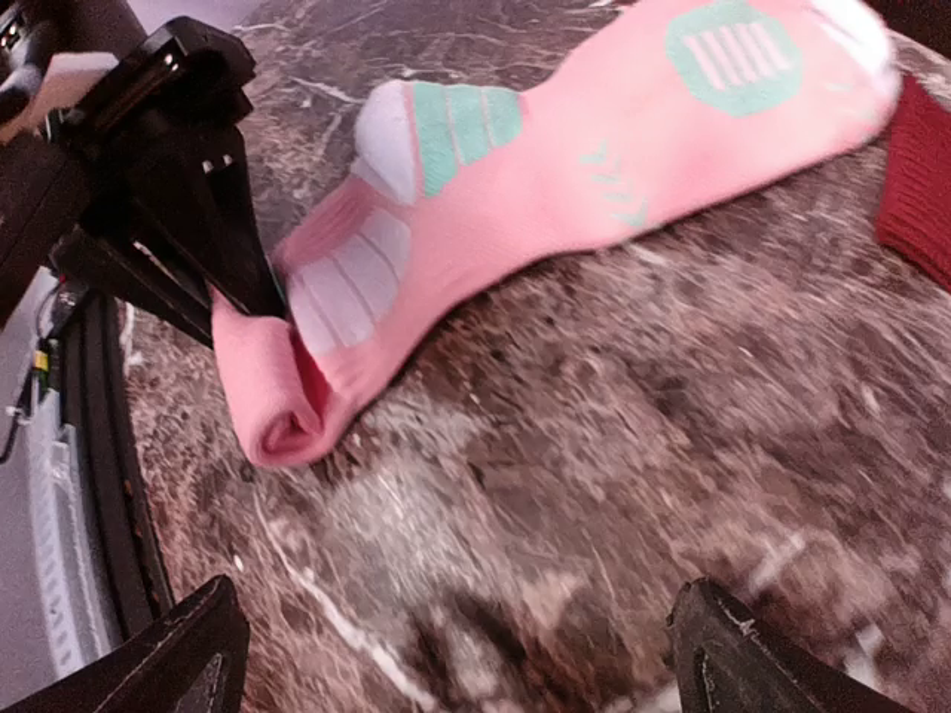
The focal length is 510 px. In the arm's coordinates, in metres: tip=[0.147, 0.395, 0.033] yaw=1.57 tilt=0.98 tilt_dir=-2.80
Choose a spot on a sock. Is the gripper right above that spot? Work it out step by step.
Sock: at (694, 103)
Spot straight below the gripper: (514, 609)
Gap right in the picture ≈ 0.074 m
Gap up in the picture ≈ 0.131 m
Picture right, in the arm's axes = (cos(yaw), sin(yaw)) = (cos(1.57), sin(1.57)) = (0.001, 1.000)
Picture up, in the arm's axes = (-sin(yaw), cos(yaw)) = (-1.000, 0.001)
Move = gap right · picture right + gap up · picture up = 0.074 · (0.001, 1.000) + 0.131 · (-1.000, 0.001) = (-0.131, 0.074) m
Target = tip + move = (0.147, 0.395) + (-0.131, 0.074) = (0.016, 0.469) m
Distance to move = √((-0.131)² + 0.074²) = 0.150 m
Lined up (within 0.02 m)? 0.150 ≥ 0.02, so no
